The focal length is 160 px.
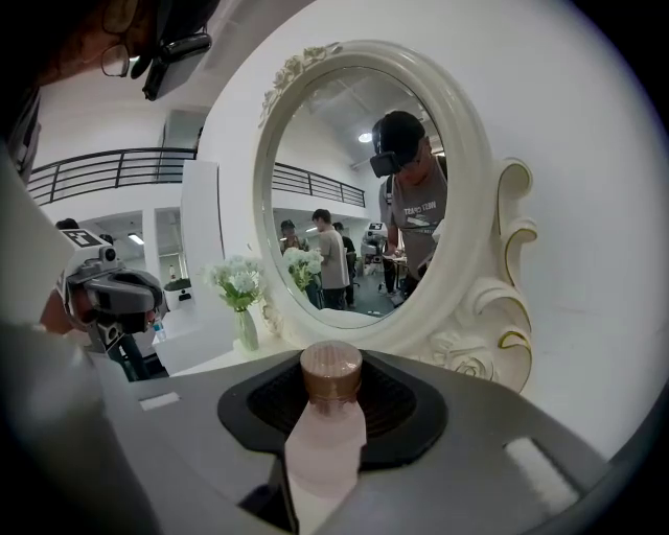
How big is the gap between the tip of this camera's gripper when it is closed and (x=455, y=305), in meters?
0.17

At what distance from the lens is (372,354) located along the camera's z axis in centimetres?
9.3

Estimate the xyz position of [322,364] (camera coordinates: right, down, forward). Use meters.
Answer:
(-0.008, 0.055, 0.083)

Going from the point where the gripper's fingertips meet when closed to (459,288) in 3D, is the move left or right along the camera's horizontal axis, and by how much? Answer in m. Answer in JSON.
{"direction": "right", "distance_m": 0.162}

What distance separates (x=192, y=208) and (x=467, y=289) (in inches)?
55.59

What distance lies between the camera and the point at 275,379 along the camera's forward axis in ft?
0.21

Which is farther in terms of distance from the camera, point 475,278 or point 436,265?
point 436,265

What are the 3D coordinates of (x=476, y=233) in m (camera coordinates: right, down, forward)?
(0.164, -0.042, 0.146)

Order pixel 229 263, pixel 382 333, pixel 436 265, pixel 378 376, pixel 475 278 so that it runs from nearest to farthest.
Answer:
pixel 378 376 < pixel 475 278 < pixel 436 265 < pixel 382 333 < pixel 229 263

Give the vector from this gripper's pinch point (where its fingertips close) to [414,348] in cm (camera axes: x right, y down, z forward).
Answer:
(13.2, 7.2, 11.4)

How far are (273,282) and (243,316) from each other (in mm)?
150

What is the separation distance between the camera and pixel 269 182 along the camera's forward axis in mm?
434

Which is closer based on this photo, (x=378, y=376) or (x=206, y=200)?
(x=378, y=376)

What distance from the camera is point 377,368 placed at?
0.08 m

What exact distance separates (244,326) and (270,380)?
489mm

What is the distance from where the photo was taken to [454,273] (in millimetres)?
173

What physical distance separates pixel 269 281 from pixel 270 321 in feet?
0.52

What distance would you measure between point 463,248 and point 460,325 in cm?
10.1

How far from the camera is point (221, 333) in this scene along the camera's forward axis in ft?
3.18

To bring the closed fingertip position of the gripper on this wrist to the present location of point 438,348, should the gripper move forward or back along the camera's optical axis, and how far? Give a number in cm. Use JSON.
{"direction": "forward", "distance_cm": 8.8}

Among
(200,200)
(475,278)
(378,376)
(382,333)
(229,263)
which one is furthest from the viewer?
(200,200)

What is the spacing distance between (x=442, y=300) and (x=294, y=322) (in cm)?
38.6

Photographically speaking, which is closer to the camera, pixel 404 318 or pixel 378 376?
pixel 378 376

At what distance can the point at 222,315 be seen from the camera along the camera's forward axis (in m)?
0.98

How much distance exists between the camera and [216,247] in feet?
3.17

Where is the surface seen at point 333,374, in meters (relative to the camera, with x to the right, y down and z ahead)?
(-0.001, 0.057, 0.076)

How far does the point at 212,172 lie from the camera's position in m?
0.91
